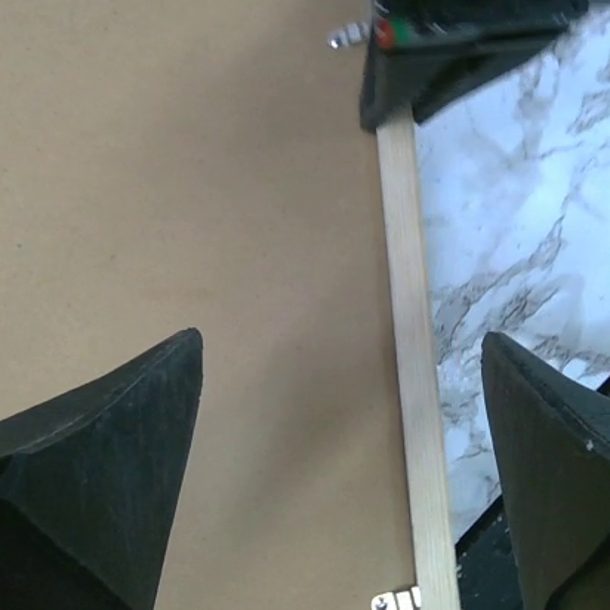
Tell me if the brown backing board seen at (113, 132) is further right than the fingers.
No.
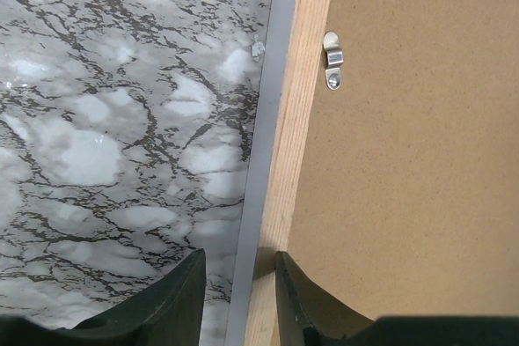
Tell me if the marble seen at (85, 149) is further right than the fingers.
No.
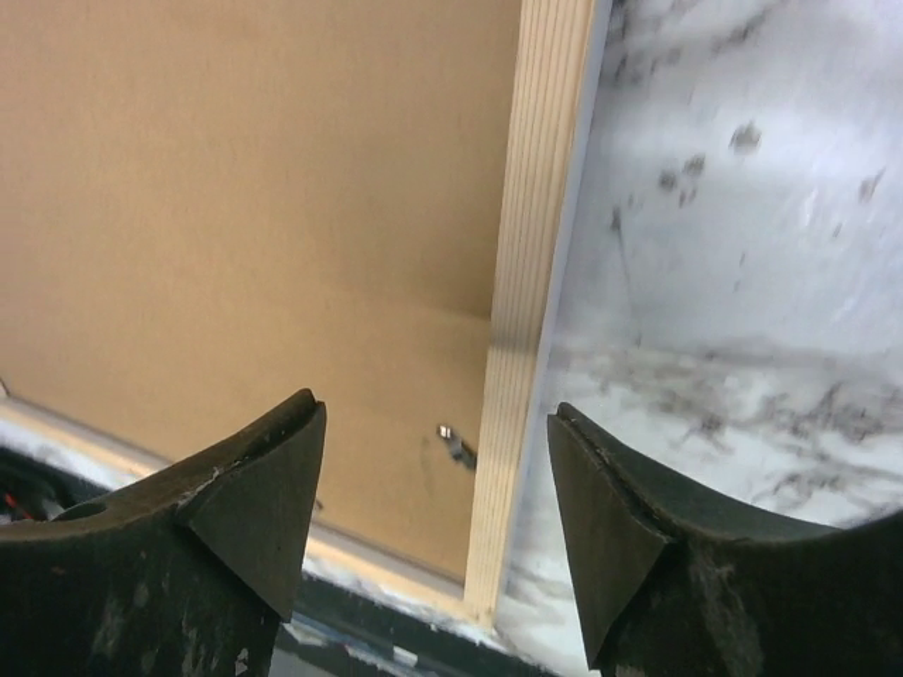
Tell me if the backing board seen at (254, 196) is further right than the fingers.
No.
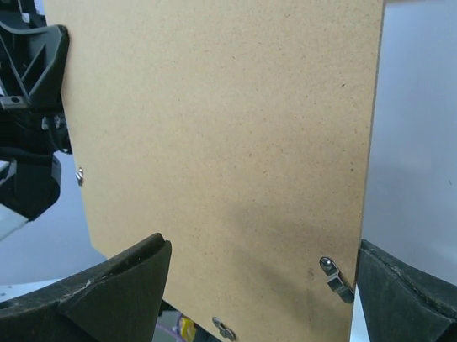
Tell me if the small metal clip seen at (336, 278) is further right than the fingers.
Yes.
